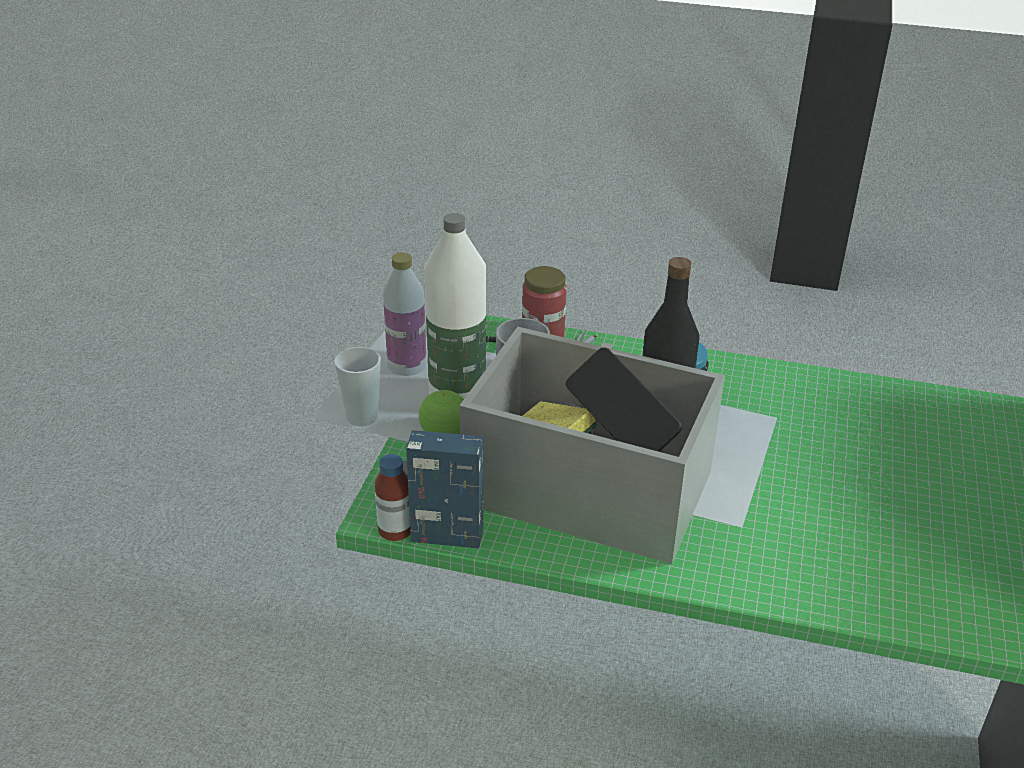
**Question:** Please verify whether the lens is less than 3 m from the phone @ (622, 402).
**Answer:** Yes

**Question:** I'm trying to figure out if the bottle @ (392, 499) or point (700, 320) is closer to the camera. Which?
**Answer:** The bottle @ (392, 499)

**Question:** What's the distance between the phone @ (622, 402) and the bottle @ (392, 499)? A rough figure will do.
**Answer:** 0.3 m

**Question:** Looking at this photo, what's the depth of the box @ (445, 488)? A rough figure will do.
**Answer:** 1.5 m

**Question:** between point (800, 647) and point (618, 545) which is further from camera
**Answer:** Point (800, 647)

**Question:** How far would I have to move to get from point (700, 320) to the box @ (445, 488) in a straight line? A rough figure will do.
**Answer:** 2.1 m

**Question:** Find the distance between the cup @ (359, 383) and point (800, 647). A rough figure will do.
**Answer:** 1.3 m

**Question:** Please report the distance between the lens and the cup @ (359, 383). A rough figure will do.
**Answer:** 1.7 m

